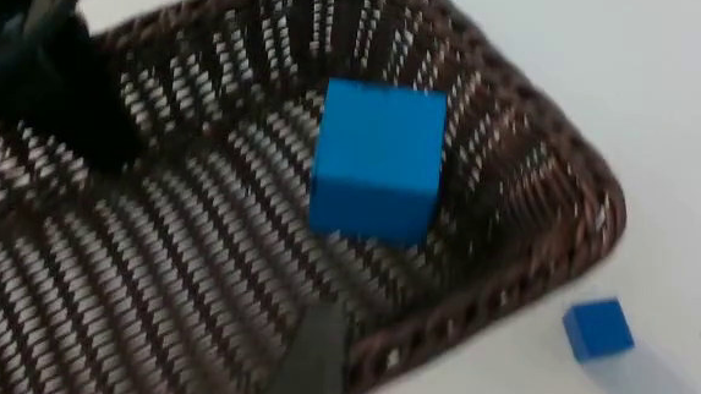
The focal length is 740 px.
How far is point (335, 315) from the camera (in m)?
0.11
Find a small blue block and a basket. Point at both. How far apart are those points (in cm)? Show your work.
Small blue block: at (597, 329), depth ≈ 43.4 cm
Basket: at (200, 240), depth ≈ 43.5 cm
Difference across the image ≈ 23.6 cm
Depth difference = 43.5 − 43.4 = 0.1 cm
Total distance = √(difference across the image² + depth difference²) = √(23.6² + 0.1²) = 23.6 cm
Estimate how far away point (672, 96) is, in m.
0.54
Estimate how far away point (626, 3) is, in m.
0.58
